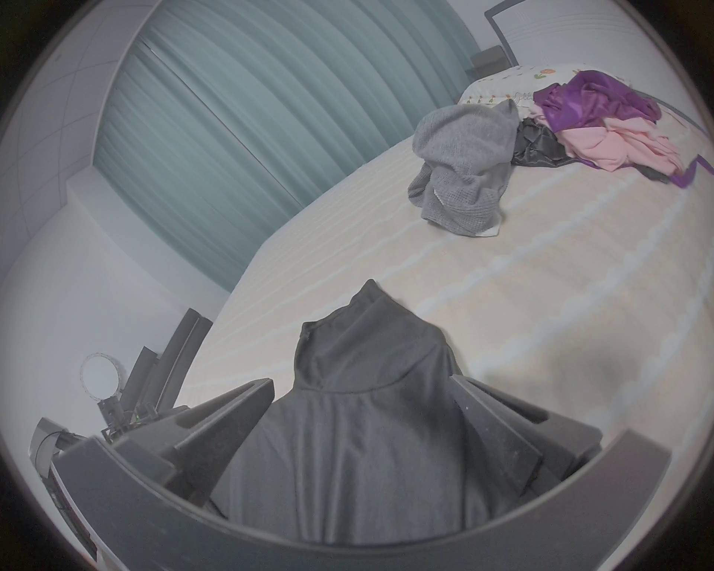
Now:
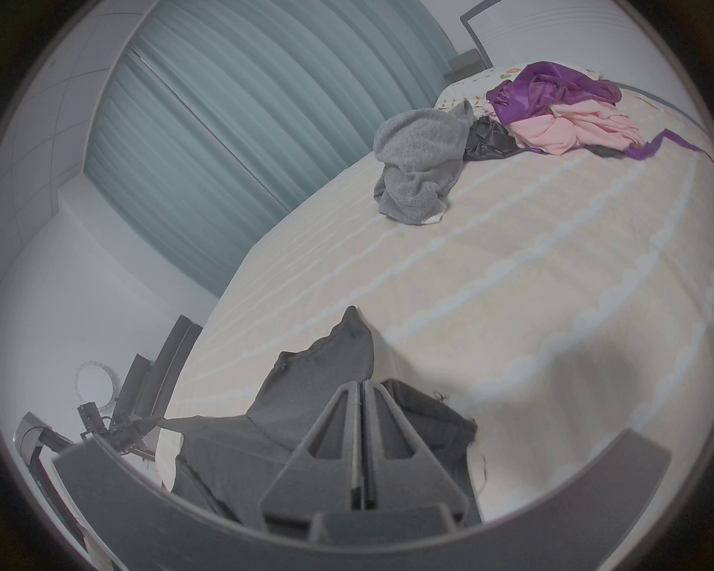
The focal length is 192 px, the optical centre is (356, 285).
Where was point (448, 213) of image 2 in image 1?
[505, 227]
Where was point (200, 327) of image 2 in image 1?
[209, 320]
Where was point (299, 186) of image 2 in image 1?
[314, 181]
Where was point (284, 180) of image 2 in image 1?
[298, 175]
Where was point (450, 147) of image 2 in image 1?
[501, 148]
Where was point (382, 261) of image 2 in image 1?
[431, 278]
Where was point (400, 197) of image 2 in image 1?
[456, 203]
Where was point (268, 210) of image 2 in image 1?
[281, 205]
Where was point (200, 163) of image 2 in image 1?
[212, 155]
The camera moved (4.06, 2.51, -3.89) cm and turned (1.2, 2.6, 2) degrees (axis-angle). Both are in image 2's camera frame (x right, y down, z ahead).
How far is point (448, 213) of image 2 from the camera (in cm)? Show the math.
Same point in image 1: (505, 227)
Lens distortion: too large to triangulate
Depth by eye: about 23.1 cm
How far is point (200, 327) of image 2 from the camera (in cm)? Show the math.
Same point in image 1: (209, 320)
Lens distortion: too large to triangulate
Depth by eye: about 185.5 cm
